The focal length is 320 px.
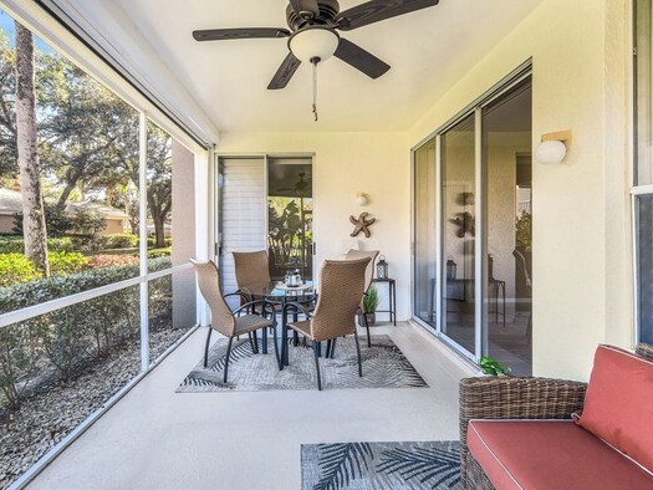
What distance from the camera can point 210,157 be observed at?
14.7 feet

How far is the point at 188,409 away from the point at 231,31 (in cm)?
255

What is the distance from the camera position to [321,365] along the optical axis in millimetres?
3149

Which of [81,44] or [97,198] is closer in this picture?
[81,44]

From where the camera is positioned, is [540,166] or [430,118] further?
[430,118]

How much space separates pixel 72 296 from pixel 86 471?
1020 mm

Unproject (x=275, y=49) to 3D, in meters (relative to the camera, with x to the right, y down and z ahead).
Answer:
(-0.41, -1.52, 2.45)

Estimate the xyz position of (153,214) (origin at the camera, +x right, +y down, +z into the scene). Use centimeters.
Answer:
(-192, -34, 339)

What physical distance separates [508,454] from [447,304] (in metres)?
2.55

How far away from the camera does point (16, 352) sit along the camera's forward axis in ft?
5.61

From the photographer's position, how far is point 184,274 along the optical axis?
14.2ft

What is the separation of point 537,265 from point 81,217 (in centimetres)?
322

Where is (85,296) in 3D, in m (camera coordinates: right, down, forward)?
(-1.67, 0.35, 2.09)

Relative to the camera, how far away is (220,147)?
14.9ft

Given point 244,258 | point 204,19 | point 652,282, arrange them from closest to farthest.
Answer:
point 652,282, point 204,19, point 244,258

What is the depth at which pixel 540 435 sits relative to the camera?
141cm

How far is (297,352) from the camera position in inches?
135

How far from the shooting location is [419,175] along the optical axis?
15.1 feet

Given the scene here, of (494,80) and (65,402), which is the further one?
(494,80)

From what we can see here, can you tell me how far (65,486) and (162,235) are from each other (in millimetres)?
2555

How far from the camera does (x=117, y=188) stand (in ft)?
8.83

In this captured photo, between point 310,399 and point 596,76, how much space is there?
2689 mm

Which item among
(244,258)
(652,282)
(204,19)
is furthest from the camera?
(244,258)
